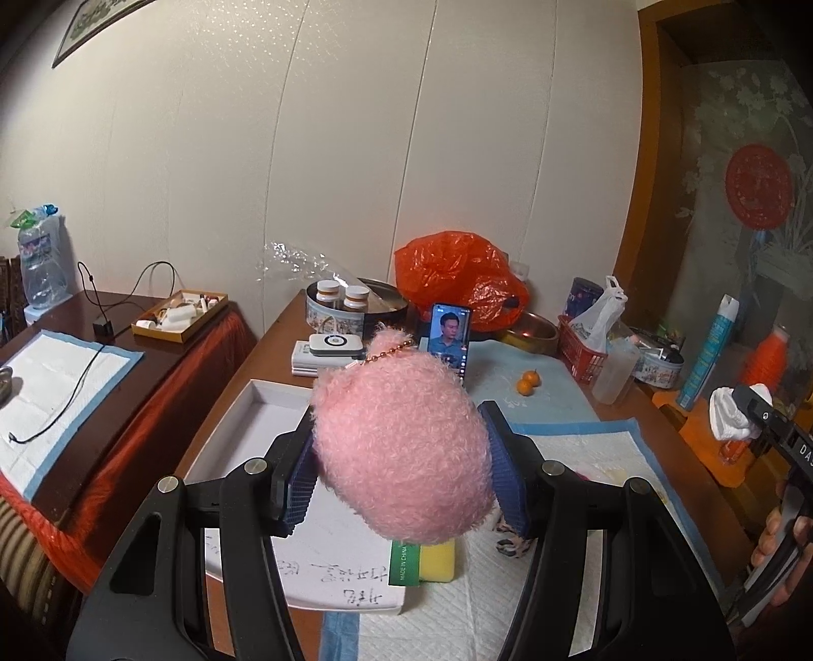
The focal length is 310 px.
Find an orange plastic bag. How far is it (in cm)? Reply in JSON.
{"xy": [458, 280], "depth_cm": 69.1}
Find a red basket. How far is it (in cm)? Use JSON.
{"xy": [582, 351], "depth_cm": 65.2}
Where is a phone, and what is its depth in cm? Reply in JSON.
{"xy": [450, 336], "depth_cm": 54.3}
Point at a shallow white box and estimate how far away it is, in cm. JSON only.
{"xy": [239, 432], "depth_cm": 39.1}
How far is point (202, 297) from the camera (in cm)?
86.9
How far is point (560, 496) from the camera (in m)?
0.061
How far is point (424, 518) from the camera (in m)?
0.079
